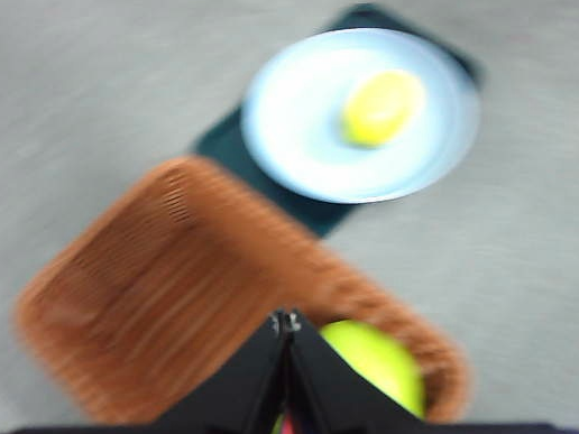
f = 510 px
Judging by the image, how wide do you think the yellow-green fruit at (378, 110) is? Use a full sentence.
The real-world width of the yellow-green fruit at (378, 110) is close to 0.055 m.
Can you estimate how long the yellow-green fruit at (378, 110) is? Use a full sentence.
The span of the yellow-green fruit at (378, 110) along its longest direction is 0.080 m.
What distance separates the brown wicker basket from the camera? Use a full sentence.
The scene depth at the brown wicker basket is 0.433 m.
